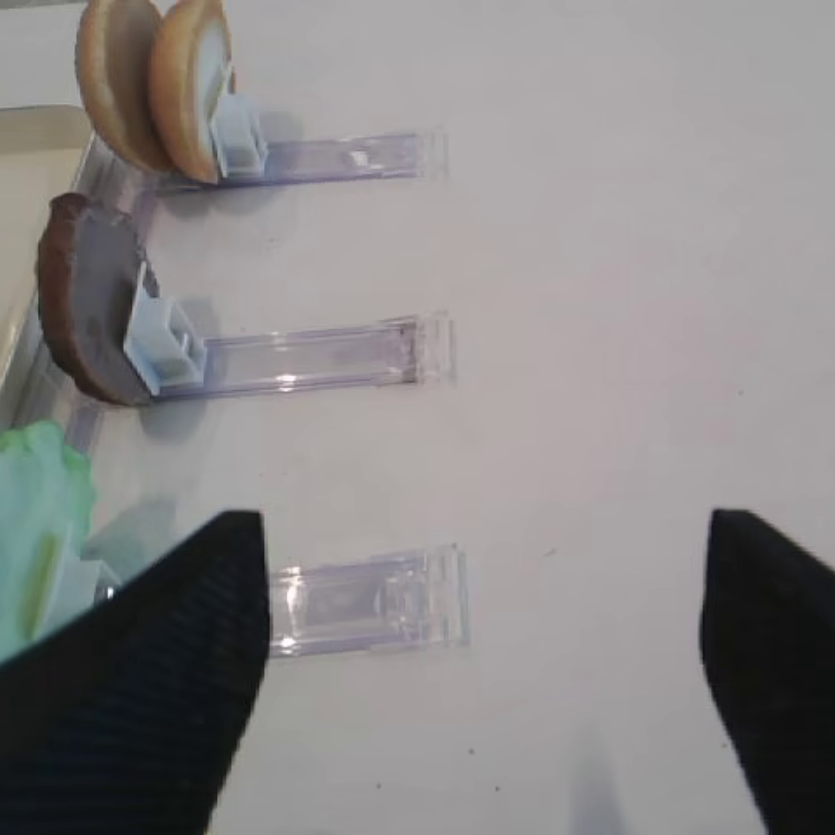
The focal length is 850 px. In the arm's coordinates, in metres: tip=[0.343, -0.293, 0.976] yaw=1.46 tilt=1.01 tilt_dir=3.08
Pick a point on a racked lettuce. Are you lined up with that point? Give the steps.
Racked lettuce: pixel (6, 538)
Where the gripper would land if it went straight down: (525, 822)
Offset right in the picture ≈ -0.155 m
Offset up in the picture ≈ 0.067 m
Picture right, in the arm's axes = (cos(yaw), sin(yaw)) = (cos(1.46), sin(1.46)) = (0.111, 0.994)
Picture up, in the arm's axes = (-sin(yaw), cos(yaw)) = (-0.994, 0.111)
Move = offset right · picture right + offset up · picture up = -0.155 · (0.111, 0.994) + 0.067 · (-0.994, 0.111) = (-0.084, -0.147) m
Target = tip + move = (0.343, -0.293) + (-0.084, -0.147) = (0.259, -0.440) m
Length of the move = √((-0.084)² + (-0.147)²) = 0.169 m
Lined up (within 0.02 m)? 0.169 ≥ 0.02, so no
